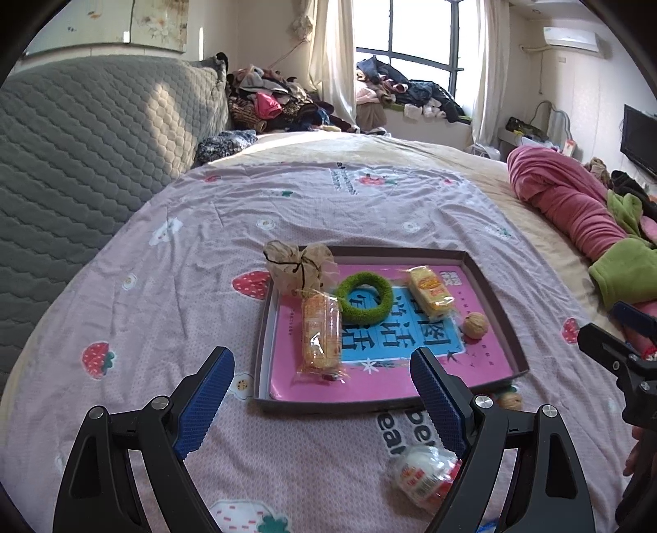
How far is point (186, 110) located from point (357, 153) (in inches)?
30.85

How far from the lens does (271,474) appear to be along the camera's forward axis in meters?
0.168

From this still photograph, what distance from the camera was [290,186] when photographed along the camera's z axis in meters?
0.585

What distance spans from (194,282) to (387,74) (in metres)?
3.018

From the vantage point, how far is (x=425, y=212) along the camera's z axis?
0.506 m

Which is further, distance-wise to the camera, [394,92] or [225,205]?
[394,92]

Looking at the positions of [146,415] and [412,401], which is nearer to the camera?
[146,415]

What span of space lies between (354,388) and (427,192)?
0.556 metres

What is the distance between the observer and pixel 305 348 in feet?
0.795

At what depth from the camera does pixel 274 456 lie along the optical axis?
0.182 meters

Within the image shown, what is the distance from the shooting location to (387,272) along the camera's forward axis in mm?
368

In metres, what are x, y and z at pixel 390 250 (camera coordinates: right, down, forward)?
(0.099, -0.046, 0.373)

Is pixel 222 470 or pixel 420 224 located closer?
pixel 222 470

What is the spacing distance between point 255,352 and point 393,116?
2727 mm

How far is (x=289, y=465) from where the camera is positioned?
177 mm

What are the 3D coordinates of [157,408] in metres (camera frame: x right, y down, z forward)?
(-0.058, 0.045, 0.066)

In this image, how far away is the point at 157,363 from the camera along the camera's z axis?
0.775 feet

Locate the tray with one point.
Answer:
(489,283)
